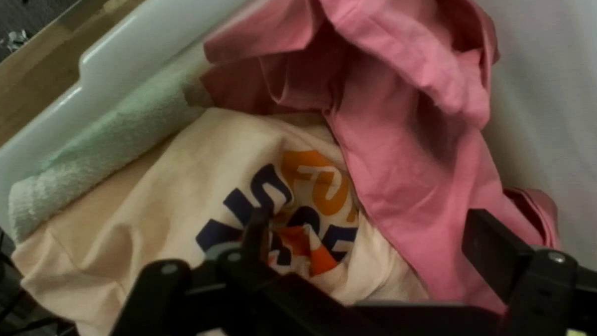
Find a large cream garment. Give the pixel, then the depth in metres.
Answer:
(178,188), 0.173 metres

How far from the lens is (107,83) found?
14.1 centimetres

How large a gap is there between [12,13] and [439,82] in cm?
150.9

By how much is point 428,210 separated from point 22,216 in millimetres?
195

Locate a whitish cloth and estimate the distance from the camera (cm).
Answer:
[112, 133], 17.6 cm

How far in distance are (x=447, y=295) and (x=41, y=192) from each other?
0.674 ft

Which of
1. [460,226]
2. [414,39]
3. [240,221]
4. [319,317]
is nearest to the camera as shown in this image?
[319,317]

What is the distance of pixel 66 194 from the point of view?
0.568 ft

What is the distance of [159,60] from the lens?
5.39 inches

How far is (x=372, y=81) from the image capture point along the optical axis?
176 mm

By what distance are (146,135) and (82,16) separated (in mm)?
104

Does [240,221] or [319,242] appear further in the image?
[319,242]

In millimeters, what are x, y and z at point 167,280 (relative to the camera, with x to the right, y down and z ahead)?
(-36, 31, 101)

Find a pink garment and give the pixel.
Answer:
[402,154]

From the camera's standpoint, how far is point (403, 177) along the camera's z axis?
0.596 feet

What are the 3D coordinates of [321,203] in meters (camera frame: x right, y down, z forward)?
(0.013, 0.019, 0.198)

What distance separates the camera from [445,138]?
18.2 cm

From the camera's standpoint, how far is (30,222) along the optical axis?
0.565 ft

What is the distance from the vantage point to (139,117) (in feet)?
0.601

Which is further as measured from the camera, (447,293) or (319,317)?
(447,293)
